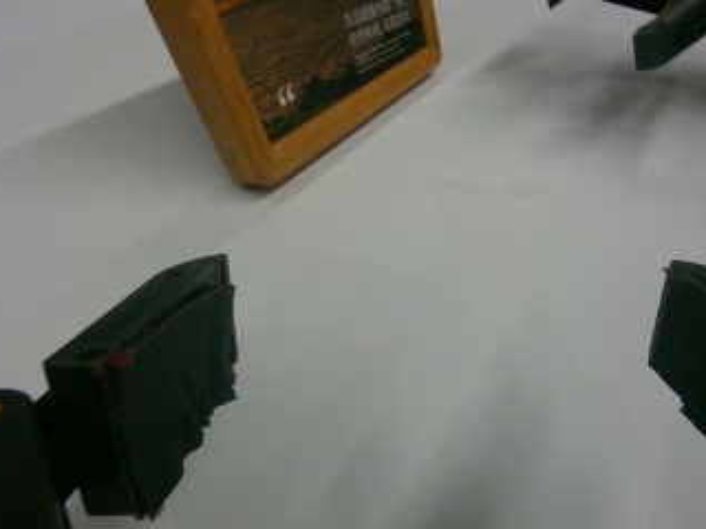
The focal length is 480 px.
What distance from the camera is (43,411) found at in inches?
2.68

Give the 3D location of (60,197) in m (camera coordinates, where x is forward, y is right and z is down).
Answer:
(0.209, -0.120, -0.028)

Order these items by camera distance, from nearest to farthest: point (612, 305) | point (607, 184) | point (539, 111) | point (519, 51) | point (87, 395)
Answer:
point (87, 395) → point (612, 305) → point (607, 184) → point (539, 111) → point (519, 51)

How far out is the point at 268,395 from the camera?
14.9cm

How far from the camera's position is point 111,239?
19.4cm

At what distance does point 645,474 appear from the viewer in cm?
13.3

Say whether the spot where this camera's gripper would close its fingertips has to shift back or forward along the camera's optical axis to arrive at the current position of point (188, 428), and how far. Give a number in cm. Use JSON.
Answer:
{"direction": "back", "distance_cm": 3.1}

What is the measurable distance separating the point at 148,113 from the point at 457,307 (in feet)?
0.624

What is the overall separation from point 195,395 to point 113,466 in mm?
17

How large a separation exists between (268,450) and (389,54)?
0.213 metres

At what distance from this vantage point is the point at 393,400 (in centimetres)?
14.9

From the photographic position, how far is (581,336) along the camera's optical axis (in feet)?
0.550

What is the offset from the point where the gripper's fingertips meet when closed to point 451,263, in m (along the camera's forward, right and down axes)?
(0.079, 0.019, -0.008)

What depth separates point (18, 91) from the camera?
0.267 m

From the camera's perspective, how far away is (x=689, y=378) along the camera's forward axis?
7.7cm

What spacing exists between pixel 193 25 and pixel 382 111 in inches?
4.83

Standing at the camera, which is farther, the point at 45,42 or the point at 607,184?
the point at 45,42

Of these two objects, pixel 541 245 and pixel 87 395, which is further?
pixel 541 245

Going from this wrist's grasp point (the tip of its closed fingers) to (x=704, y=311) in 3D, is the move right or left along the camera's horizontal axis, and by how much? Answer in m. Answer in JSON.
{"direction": "right", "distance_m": 0.037}

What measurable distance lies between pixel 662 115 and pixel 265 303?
27.9cm

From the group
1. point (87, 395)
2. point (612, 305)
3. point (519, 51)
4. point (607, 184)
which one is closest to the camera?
point (87, 395)

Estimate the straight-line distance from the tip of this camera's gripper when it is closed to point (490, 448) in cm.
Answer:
5.8

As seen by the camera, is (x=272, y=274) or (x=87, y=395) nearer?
(x=87, y=395)

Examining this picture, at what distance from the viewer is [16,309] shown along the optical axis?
17.0cm

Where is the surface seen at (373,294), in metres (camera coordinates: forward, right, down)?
(0.179, 0.008, 0.011)

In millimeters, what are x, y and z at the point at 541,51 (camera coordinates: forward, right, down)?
(346, 141, -160)

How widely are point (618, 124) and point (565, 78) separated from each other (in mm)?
60
